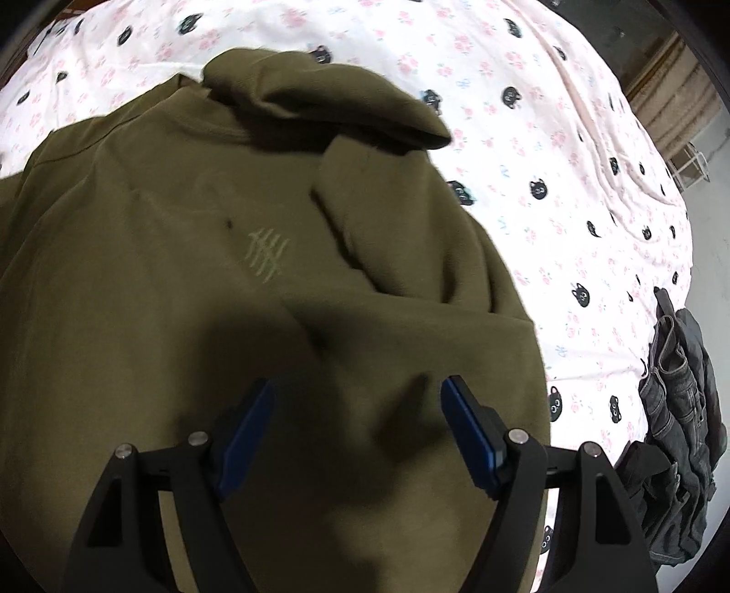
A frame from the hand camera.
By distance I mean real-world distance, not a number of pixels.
Operator: how far is it the spot at pixel <177, 248> to the spot at pixel <137, 305>
Robot: Around 3.8 centimetres
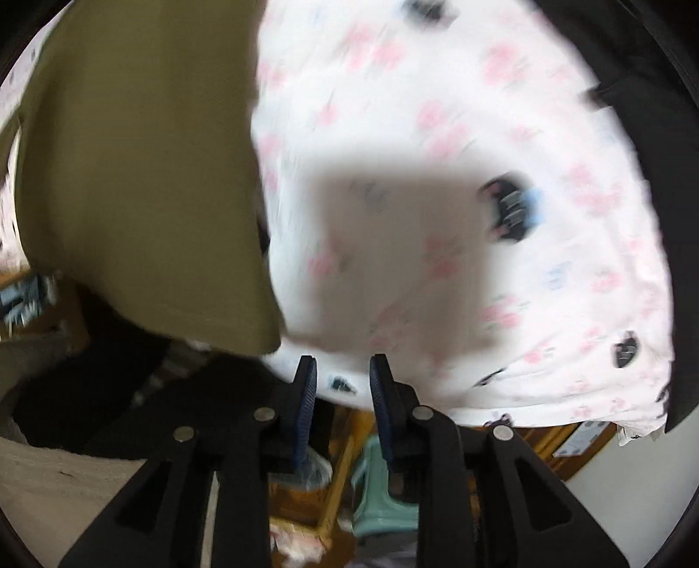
Operator: how far is it the spot at pixel <359, 392> to the spot at pixel <382, 349>
Robot: Around 4.7 centimetres
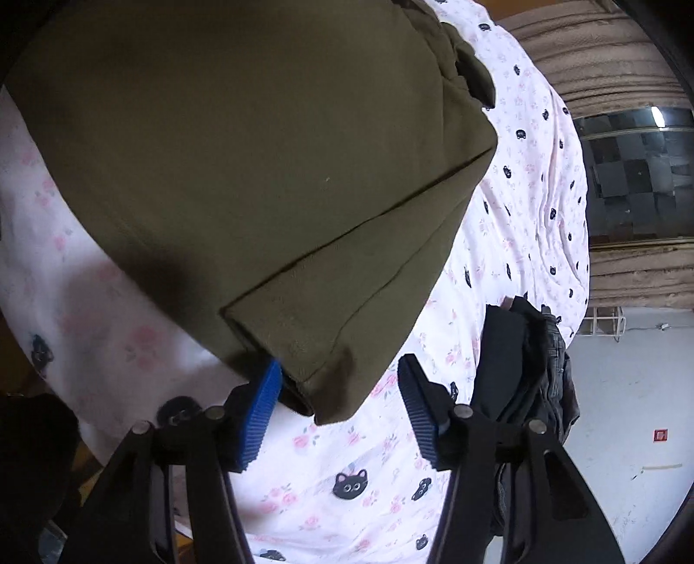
Operator: how far is it the spot at pixel <363, 287> to the spot at pixel <294, 439>
Robot: Around 9.6 centimetres
